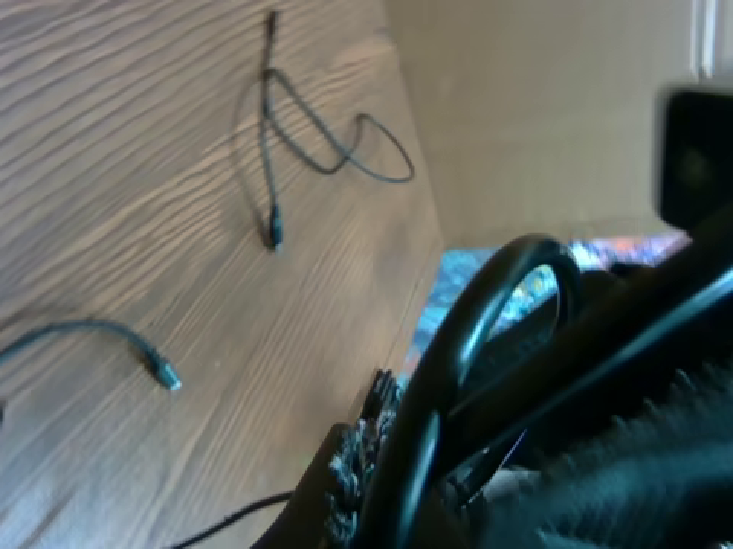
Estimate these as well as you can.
**closer to camera: the spot at pixel (709, 55) or the spot at pixel (125, 133)?**
the spot at pixel (125, 133)

**I'm wondering how far the spot at pixel (709, 55) is from the spot at pixel (672, 46). Use mm.**
about 51 mm

**Where along the depth axis is the spot at pixel (240, 163), counting from the camera? Use mm.**
about 439 mm

